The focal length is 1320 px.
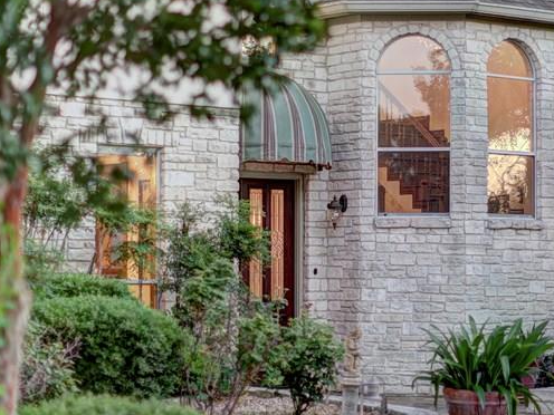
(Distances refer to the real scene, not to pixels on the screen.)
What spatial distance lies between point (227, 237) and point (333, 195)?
274 cm

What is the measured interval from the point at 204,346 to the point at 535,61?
7.85m

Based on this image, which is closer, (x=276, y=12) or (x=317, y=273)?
(x=276, y=12)

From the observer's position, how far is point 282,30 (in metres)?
5.10

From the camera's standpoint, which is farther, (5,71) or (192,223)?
(192,223)

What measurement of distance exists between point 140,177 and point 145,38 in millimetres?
11052

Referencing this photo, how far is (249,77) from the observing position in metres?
5.07

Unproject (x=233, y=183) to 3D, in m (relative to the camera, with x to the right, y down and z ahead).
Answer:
(-0.54, -0.31, 16.88)

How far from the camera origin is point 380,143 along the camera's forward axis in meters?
17.4

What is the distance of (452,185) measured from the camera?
56.2ft

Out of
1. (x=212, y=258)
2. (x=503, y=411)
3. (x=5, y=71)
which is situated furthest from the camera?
(x=212, y=258)

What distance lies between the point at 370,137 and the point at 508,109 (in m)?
2.01

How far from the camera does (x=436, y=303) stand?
1696 cm

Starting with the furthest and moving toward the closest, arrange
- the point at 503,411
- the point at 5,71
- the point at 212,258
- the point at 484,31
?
the point at 484,31 > the point at 212,258 > the point at 503,411 > the point at 5,71

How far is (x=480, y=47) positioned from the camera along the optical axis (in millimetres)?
17271

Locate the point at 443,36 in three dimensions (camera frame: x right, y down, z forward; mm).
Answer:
(2192, -2256, 17199)

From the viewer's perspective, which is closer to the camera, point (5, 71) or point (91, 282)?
point (5, 71)

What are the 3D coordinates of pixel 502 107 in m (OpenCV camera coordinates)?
(3.04, -1.35, 17.66)

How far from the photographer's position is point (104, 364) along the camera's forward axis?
38.0 ft

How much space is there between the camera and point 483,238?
56.2ft

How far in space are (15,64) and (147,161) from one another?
11889 millimetres

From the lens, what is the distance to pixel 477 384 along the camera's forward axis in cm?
1186

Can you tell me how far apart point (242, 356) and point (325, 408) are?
2.51 m
